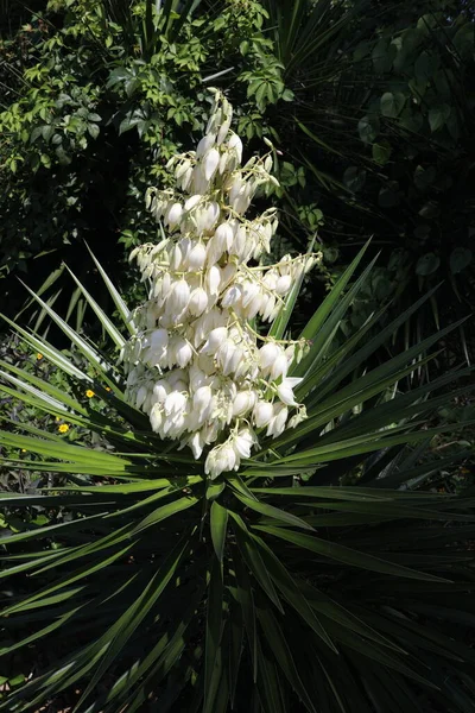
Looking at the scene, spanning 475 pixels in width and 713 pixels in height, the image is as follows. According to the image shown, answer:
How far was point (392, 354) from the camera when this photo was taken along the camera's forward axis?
9.94 ft

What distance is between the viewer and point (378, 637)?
4.40ft

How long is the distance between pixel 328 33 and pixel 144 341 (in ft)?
7.21

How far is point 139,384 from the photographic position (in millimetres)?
1515

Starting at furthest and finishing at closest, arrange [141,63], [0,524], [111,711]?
[141,63] > [0,524] > [111,711]

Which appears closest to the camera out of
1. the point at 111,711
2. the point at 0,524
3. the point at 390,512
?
the point at 390,512

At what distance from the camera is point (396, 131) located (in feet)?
9.97

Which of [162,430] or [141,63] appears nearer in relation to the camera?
[162,430]

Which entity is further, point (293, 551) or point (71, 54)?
point (71, 54)

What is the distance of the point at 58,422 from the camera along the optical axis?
8.45 ft

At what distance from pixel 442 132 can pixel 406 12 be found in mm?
719

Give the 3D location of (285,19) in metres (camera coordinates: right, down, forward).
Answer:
(0.21, -1.46, 3.15)

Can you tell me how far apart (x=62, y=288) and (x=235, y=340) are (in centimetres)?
235

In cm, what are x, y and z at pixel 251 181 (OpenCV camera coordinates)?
(3, -34, 140)

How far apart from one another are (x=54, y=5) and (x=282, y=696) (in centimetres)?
280

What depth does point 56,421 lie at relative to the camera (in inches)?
102

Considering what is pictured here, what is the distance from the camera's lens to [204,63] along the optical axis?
3.15 meters

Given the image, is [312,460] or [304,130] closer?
[312,460]

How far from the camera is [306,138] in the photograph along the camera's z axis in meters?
3.29

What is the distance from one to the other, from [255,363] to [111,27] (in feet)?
7.24

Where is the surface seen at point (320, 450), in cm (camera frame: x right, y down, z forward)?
(18, 20, 155)

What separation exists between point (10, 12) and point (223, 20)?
144cm

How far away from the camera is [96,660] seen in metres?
1.50
